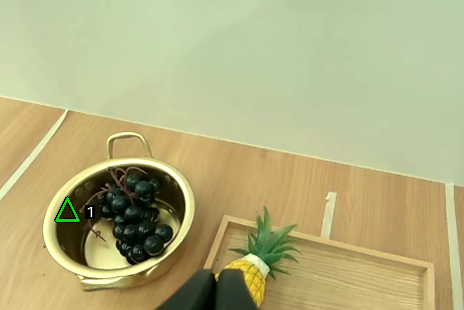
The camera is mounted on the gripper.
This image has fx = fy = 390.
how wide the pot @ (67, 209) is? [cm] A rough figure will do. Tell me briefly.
Close to 16 cm.
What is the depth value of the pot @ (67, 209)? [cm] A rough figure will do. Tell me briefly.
46 cm from the camera.
